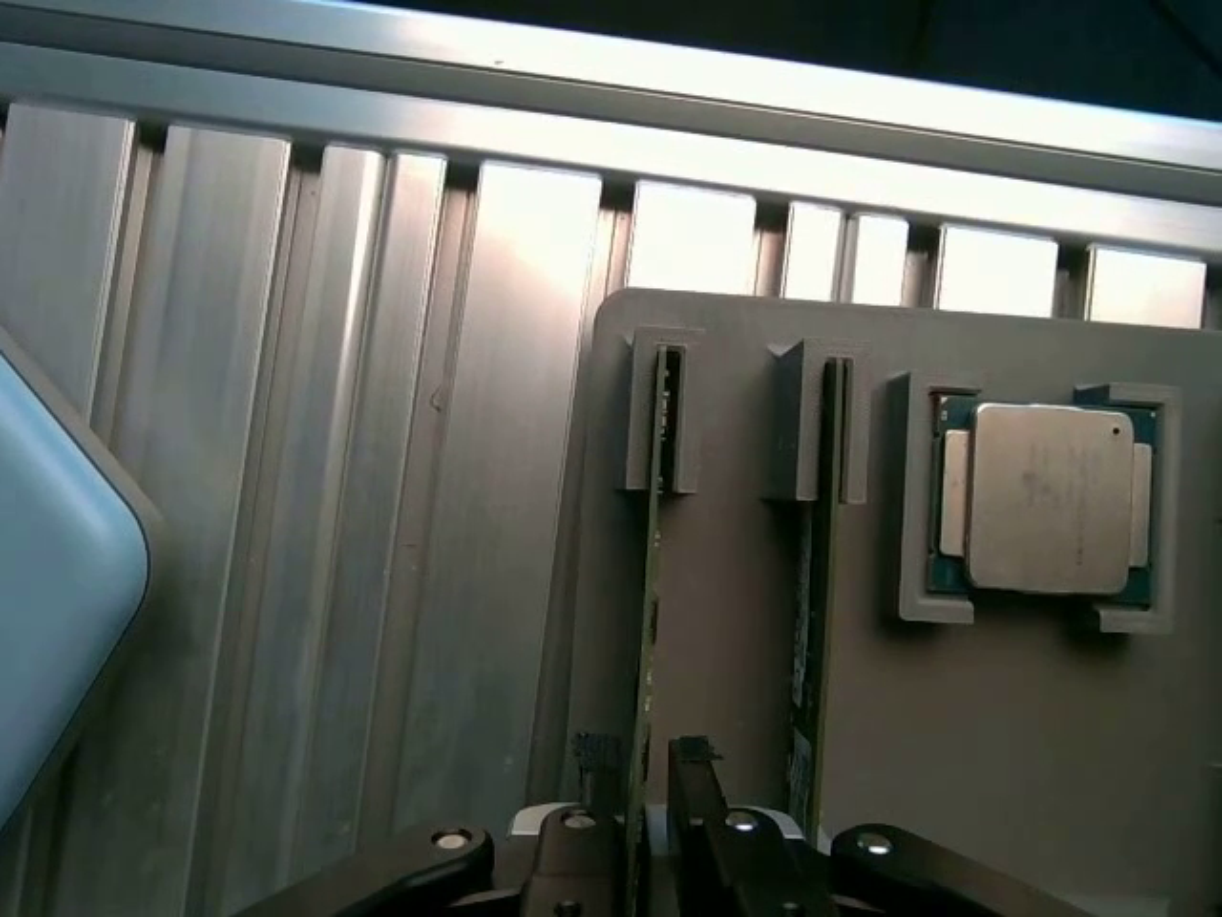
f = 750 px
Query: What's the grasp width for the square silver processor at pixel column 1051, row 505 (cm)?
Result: approximately 3.8 centimetres
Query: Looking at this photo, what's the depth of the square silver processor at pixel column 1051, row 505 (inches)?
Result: approximately 6.7 inches
